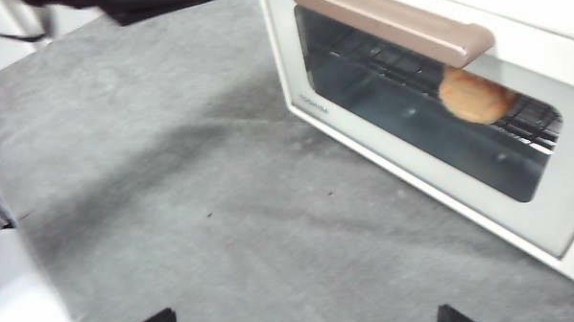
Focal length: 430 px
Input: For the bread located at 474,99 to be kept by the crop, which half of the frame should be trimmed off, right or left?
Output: Left
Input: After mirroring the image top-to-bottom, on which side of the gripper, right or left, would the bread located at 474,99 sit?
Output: Right
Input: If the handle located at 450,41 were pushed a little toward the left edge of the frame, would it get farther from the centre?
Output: No
